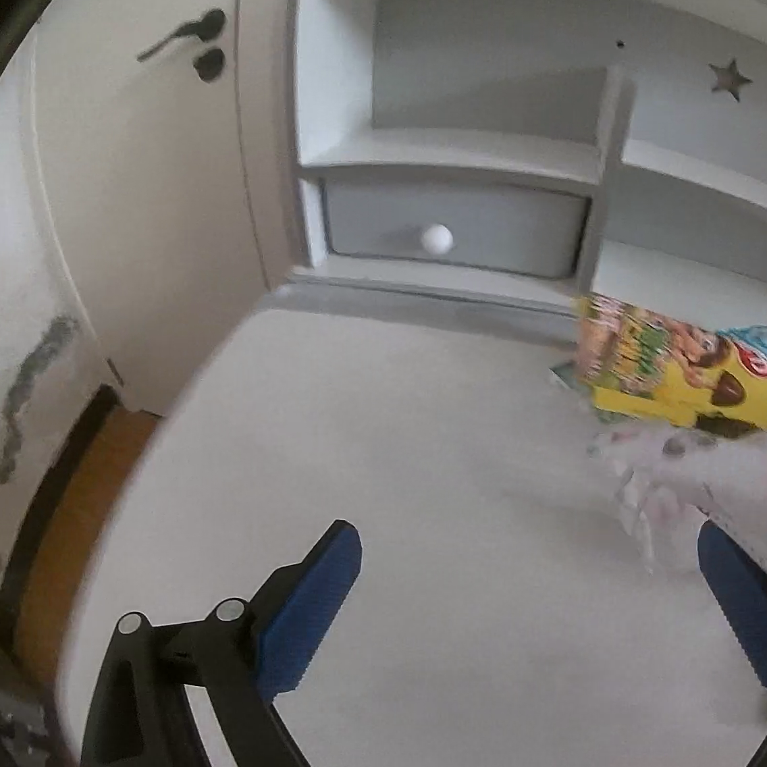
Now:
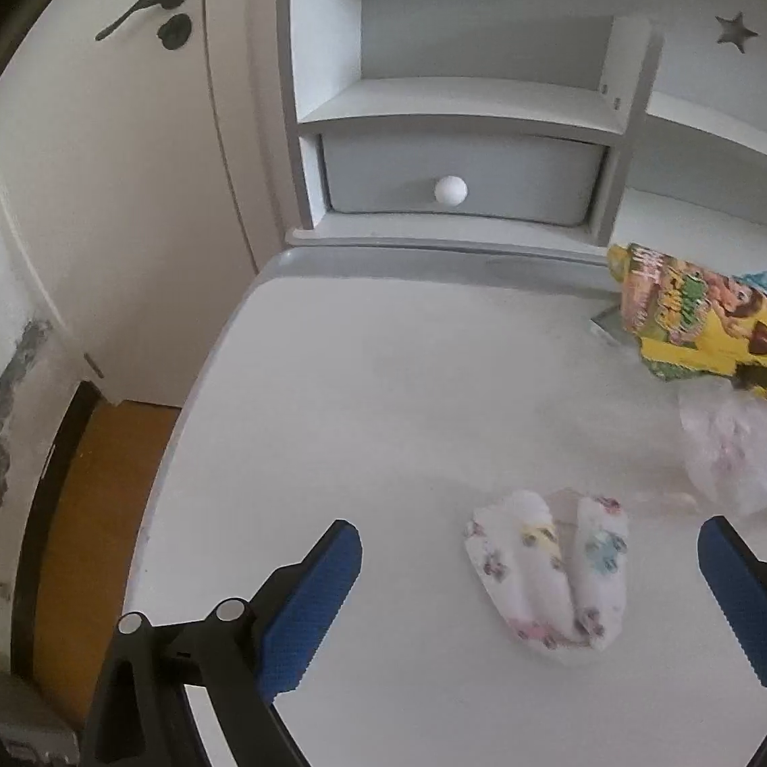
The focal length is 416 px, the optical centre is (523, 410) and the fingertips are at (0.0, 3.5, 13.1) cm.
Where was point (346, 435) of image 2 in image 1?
[311, 461]
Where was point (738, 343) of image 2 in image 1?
[701, 393]
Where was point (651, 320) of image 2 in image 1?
[606, 369]
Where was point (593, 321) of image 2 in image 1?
[553, 370]
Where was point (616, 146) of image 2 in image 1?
[594, 197]
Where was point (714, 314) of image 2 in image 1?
[675, 363]
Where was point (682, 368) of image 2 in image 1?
[636, 419]
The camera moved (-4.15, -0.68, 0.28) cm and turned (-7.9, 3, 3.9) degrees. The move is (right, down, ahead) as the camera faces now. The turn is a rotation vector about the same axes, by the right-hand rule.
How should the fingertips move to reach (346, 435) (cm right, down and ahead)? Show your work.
Same point in image 1: (311, 461)
Lens distortion: too large to triangulate
Estimated depth ≈ 21.0 cm
Right of the camera ≈ -9.6 cm
Down from the camera ≈ 1.4 cm
From the fingertips = (right, down, depth) - fingertips = (-9.6, 1.4, 21.0) - (0.0, 3.5, 13.1) = (-9.6, -2.1, 7.9) cm
Would closing now pinch that exact spot? no
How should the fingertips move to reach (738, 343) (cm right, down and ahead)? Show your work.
Same point in image 1: (701, 393)
Lens distortion: too large to triangulate
Estimated depth ≈ 23.0 cm
Right of the camera ≈ 13.3 cm
Down from the camera ≈ -4.1 cm
From the fingertips = (right, down, depth) - fingertips = (13.3, -4.1, 23.0) - (0.0, 3.5, 13.1) = (13.3, -7.6, 9.9) cm
Would closing now pinch that exact spot? no
